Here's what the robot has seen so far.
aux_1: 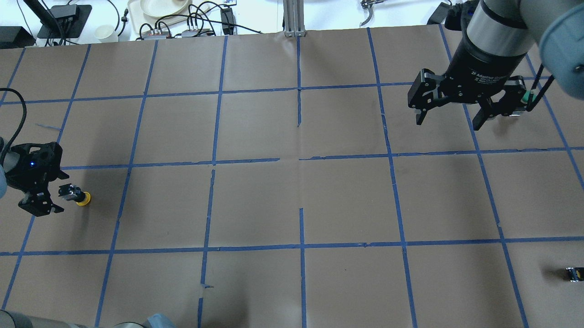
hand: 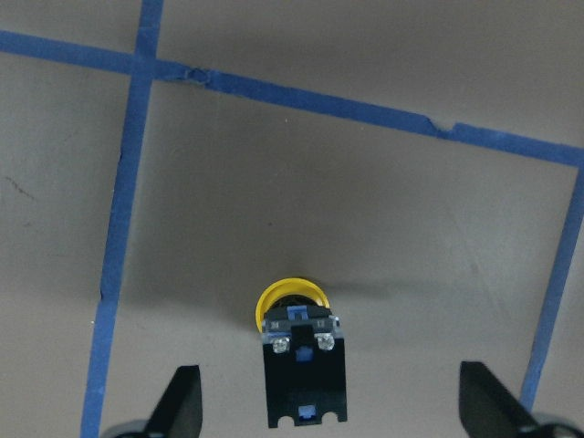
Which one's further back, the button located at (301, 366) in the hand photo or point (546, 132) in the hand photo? Point (546, 132) in the hand photo is deeper.
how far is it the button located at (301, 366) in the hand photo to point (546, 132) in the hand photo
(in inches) 7.1 inches or so.
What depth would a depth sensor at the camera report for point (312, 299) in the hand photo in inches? Around 8.2 inches.
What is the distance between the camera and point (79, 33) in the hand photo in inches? 7.9 inches or so.
